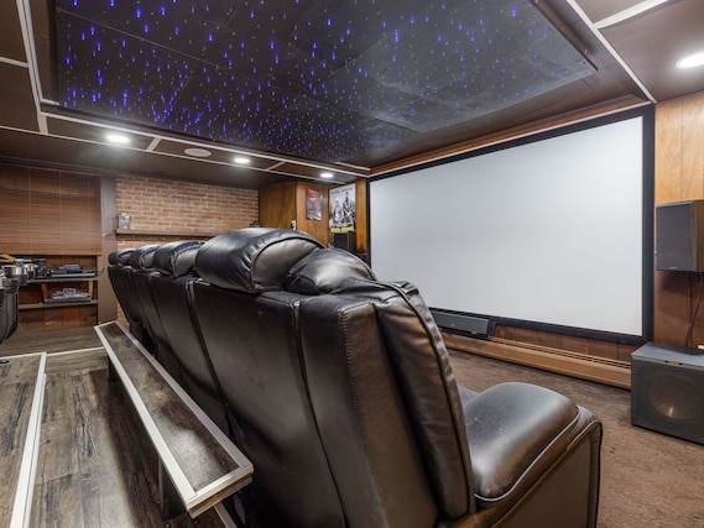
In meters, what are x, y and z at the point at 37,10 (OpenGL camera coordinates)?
(-1.55, 1.25, -1.86)

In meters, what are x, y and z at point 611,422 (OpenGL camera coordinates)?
(1.74, -1.06, -2.35)

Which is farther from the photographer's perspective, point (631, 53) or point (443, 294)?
point (443, 294)

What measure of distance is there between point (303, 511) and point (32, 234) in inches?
218

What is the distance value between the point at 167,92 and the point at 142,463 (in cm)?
255

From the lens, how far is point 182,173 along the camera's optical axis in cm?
538

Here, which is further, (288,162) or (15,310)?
(288,162)

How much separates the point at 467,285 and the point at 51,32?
3.95 metres

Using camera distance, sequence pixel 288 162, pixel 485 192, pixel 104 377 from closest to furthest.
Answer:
1. pixel 104 377
2. pixel 485 192
3. pixel 288 162

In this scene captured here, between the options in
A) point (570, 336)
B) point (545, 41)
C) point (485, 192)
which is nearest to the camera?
point (545, 41)

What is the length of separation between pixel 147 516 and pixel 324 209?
5.19 metres

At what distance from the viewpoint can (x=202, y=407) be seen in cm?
156

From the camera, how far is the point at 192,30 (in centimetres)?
209

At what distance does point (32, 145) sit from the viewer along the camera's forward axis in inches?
158

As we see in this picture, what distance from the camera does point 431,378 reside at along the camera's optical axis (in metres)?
0.66

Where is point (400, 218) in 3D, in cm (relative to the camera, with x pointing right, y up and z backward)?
(67, 63, -497)

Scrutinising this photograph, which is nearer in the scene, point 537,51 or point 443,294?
point 537,51

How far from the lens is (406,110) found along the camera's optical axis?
3.18 meters

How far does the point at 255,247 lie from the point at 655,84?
10.3ft

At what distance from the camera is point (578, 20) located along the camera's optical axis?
1.87 meters

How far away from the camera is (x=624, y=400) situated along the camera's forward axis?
8.91ft

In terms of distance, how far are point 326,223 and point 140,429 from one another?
182 inches

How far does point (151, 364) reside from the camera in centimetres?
194
